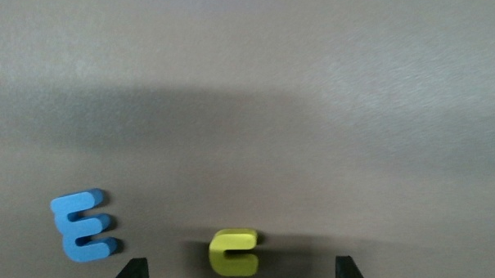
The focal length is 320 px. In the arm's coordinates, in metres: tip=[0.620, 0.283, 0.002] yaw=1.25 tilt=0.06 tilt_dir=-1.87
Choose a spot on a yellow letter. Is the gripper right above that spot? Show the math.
Yellow letter: at (230, 265)
Where the gripper would land: (242, 261)
Error right in the image ≈ -0.006 m
Error up in the image ≈ -0.001 m
Image right, in the arm's axes = (cos(yaw), sin(yaw)) = (cos(1.25), sin(1.25)) = (0.315, 0.949)
Image up, in the arm's axes = (-sin(yaw), cos(yaw)) = (-0.949, 0.315)
Move = error right × image right + error up × image up = -0.006 × (0.315, 0.949) + (-0.001) × (-0.949, 0.315) = (-0.001, -0.006) m
New position = tip + move = (0.620, 0.283) + (-0.001, -0.006) = (0.619, 0.277) m
Distance to move = √((-0.001)² + (-0.006)²) = 0.006 m
Lined up (within 0.02 m)? 0.006 < 0.02, so yes
